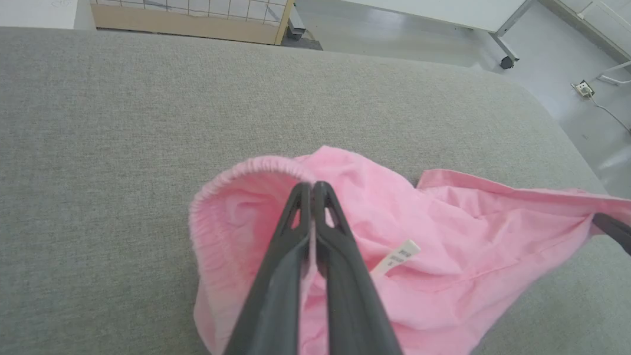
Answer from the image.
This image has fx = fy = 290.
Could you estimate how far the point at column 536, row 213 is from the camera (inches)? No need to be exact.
About 10 in.

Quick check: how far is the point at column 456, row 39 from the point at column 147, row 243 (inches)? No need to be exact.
About 64 in.

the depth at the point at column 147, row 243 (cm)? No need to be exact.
About 16 cm.

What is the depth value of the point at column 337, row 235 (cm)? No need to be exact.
About 8 cm.

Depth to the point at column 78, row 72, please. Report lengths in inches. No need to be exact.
About 8 in.

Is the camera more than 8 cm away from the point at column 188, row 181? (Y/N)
Y.

